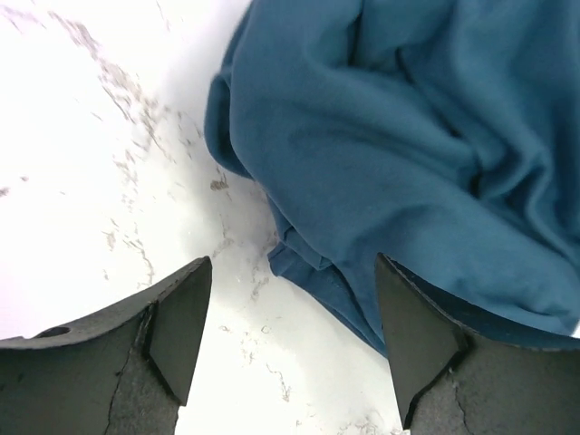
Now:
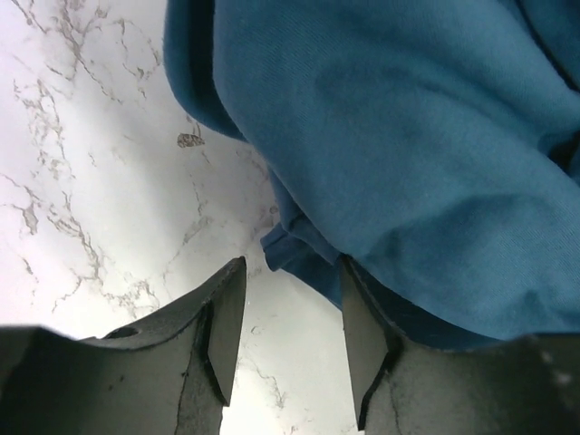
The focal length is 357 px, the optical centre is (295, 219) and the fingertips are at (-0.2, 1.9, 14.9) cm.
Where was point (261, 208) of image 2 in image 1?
[267, 232]
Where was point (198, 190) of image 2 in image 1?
[223, 219]
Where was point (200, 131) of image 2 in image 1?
[226, 179]
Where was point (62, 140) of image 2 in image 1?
[137, 188]
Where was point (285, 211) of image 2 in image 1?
[279, 226]
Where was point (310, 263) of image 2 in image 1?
[304, 271]
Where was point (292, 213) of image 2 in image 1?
[284, 227]
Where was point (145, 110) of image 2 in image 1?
[190, 166]
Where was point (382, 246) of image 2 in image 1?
[351, 251]
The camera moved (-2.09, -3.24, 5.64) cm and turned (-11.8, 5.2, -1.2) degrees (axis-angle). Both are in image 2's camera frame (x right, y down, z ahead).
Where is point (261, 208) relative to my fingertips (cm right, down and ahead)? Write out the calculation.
Match in image 1: (267, 232)
Lens distortion: small
With the camera's turn undone = (267, 232) rotated by (11.8, -5.2, 1.2) degrees = (234, 157)
Parallax in y = 157 - 208 = -51 px
Pixels from centre = 157 - 219 = -62 px
Depth = (focal length * move down - pixels from centre * move ahead) / parallax = (357 * (-3.24) - (-62) * 5.64) / (-51) = (-1156.68 - (-349.68)) / (-51) = -807 / (-51) = 15.8 cm
Right of the camera = (x - centre x) * depth / focal length = (261 - 295) * 15.8 / 357 = -1.5 cm
Down from the camera = (y - centre y) * depth / focal length = (208 - 219) * 15.8 / 357 = -0.5 cm
From the fingertips = (right, down, depth) - fingertips = (-1.5, -0.5, 15.8) - (-0.2, 1.9, 14.9) = (-1.3, -2.4, 0.9) cm
Between the fingers? no
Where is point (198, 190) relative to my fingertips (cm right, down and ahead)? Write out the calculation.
Match in image 1: (223, 219)
Lens distortion: small
With the camera's turn undone = (223, 219) rotated by (11.8, -5.2, 1.2) degrees = (187, 142)
Parallax in y = 142 - 190 = -48 px
Pixels from centre = 142 - 219 = -77 px
Depth = (focal length * move down - pixels from centre * move ahead) / parallax = (357 * (-3.24) - (-77) * 5.64) / (-48) = (-1156.68 - (-434.28)) / (-48) = -722.4 / (-48) = 15.0 cm
Right of the camera = (x - centre x) * depth / focal length = (198 - 295) * 15.0 / 357 = -4.1 cm
Down from the camera = (y - centre y) * depth / focal length = (190 - 219) * 15.0 / 357 = -1.2 cm
From the fingertips = (right, down, depth) - fingertips = (-4.1, -1.2, 15.0) - (-0.2, 1.9, 14.9) = (-3.9, -3.1, 0.1) cm
Between the fingers? no
